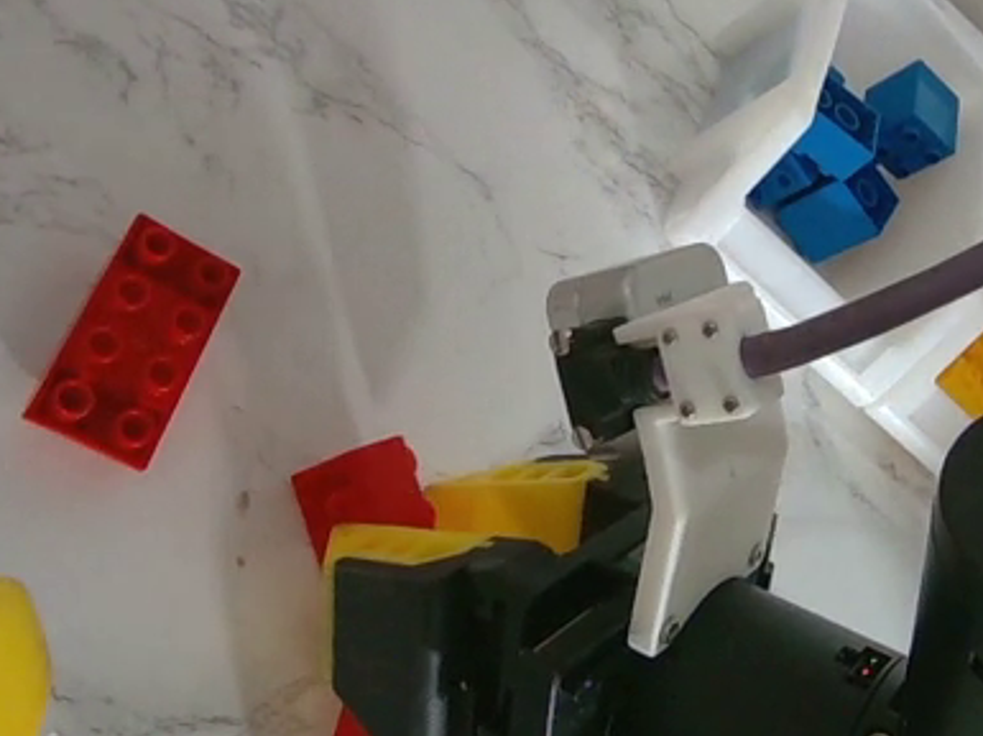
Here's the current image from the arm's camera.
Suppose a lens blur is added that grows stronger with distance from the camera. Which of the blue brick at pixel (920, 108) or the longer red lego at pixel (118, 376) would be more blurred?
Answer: The blue brick
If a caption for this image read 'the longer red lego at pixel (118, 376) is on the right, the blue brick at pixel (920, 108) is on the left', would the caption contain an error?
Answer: Yes
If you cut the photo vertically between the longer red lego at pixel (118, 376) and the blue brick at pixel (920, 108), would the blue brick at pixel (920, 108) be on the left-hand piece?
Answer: No
